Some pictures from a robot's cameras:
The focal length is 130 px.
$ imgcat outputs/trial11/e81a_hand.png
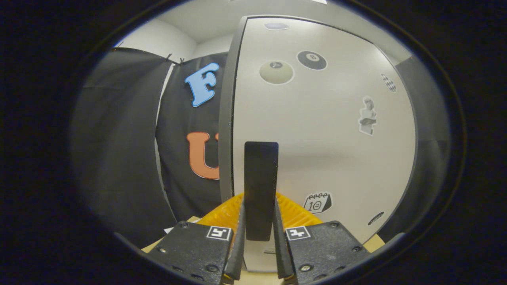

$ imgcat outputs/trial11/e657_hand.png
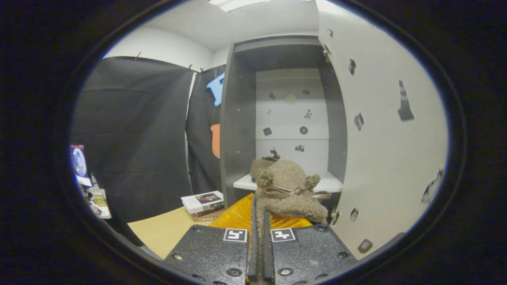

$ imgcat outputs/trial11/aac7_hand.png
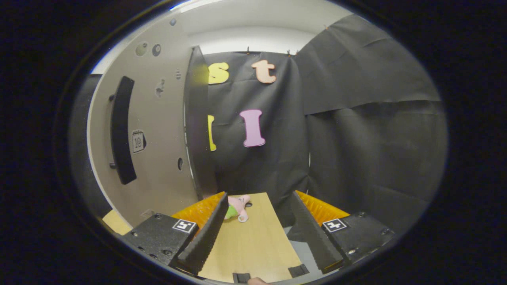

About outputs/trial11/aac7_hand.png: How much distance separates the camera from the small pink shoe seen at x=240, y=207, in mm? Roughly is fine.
624 mm
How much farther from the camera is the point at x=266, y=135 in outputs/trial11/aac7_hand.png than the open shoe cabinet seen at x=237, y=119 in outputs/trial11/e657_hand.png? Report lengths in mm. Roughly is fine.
542 mm
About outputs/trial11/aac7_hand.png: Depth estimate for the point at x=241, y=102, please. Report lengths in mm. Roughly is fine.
920 mm
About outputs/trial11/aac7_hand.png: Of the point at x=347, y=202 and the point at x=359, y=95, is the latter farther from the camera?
no
